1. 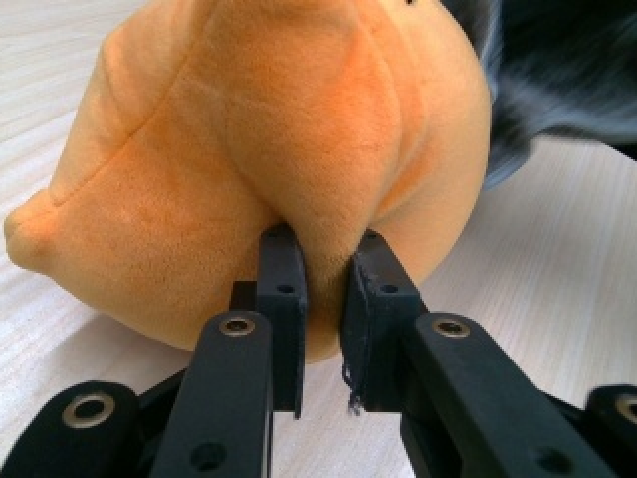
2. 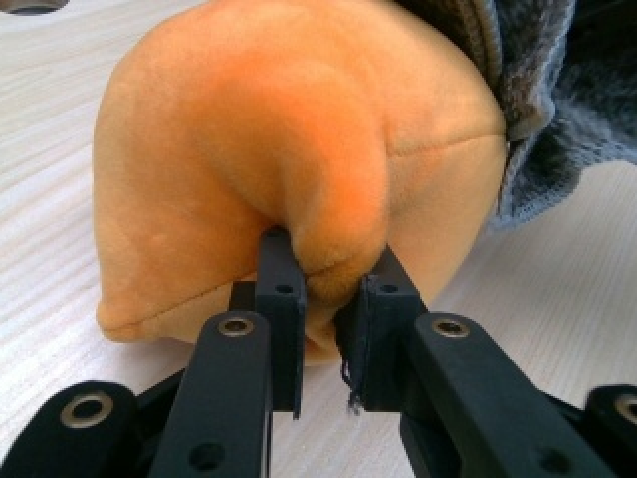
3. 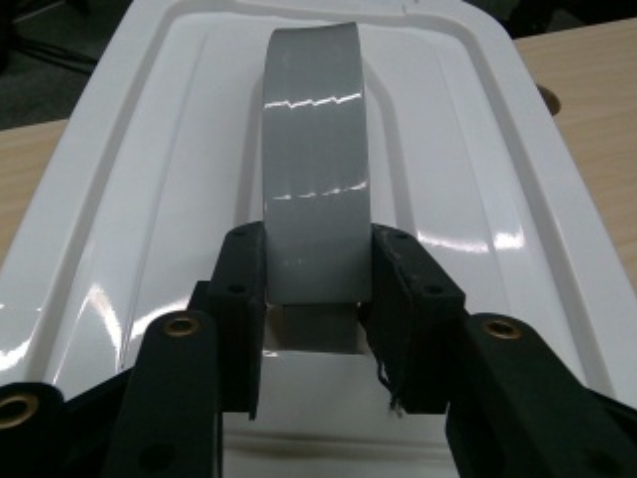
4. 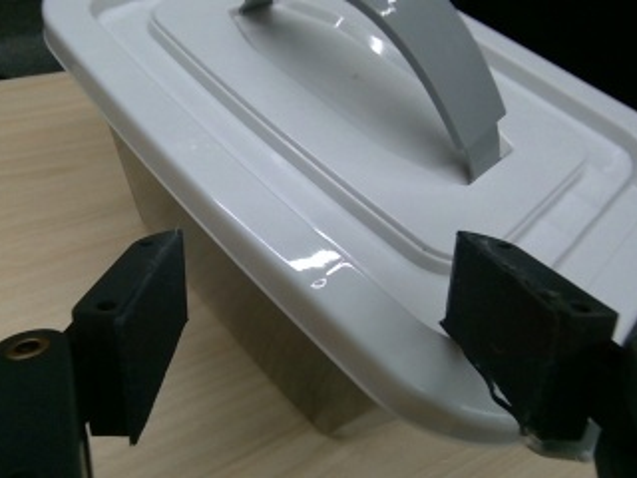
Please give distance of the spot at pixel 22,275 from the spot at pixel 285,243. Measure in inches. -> 7.7 inches
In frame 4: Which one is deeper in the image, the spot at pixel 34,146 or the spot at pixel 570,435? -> The spot at pixel 34,146
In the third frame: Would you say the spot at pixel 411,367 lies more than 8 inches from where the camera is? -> No
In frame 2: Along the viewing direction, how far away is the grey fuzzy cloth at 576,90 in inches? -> 5.5 inches
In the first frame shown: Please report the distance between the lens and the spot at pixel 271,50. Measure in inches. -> 3.3 inches
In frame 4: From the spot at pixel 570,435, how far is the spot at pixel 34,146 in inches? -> 13.4 inches
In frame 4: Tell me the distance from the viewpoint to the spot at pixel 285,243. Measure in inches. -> 4.6 inches
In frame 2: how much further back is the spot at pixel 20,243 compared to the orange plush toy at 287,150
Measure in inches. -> 3.2 inches
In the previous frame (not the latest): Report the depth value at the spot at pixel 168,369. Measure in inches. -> 2.3 inches
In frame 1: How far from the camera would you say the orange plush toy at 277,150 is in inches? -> 3.4 inches
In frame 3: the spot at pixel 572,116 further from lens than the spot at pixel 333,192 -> Yes
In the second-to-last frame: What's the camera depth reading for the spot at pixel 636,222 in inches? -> 12.8 inches
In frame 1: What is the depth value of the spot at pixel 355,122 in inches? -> 3.4 inches
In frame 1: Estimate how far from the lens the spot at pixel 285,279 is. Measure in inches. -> 3.2 inches
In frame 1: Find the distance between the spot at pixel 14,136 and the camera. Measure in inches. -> 7.3 inches
